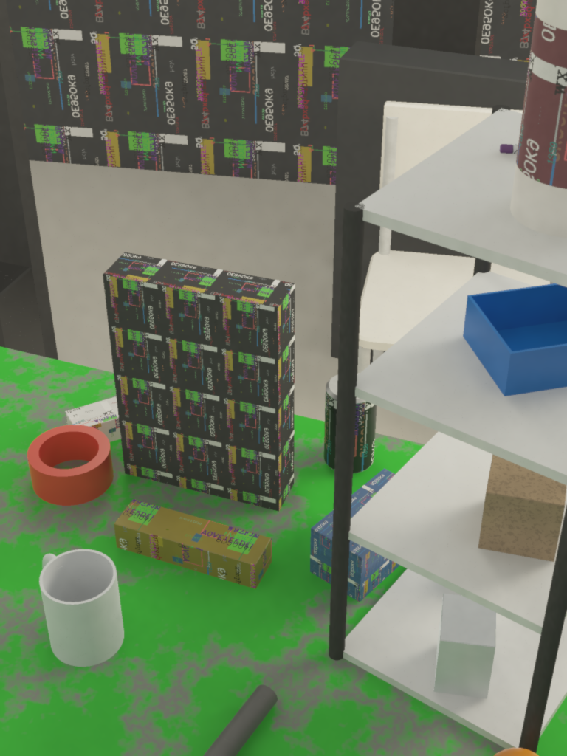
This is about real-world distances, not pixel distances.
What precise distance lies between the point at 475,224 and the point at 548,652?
0.394 metres

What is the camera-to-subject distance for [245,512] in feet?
4.518

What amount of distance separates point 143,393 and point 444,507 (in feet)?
1.387

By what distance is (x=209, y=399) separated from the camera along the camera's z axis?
131.4 cm

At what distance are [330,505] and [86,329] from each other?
2.073m

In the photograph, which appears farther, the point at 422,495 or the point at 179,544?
the point at 179,544

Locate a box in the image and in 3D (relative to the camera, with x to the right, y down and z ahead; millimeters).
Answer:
(521,511), at (221, 124, 1023)

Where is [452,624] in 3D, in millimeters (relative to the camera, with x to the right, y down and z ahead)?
(170, 248, 1110)

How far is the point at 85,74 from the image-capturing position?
13.355 ft

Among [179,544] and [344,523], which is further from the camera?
[179,544]

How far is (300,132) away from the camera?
4.042 meters

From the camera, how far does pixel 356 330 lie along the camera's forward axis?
3.096 ft

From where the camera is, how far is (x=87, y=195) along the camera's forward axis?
4071 millimetres

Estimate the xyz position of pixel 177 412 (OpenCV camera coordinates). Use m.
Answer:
(-0.129, 0.042, 1.343)

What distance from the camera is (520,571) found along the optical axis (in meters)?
1.038

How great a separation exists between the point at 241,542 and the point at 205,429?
0.151 metres

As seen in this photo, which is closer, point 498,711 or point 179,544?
point 498,711

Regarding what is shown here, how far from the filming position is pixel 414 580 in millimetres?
1269
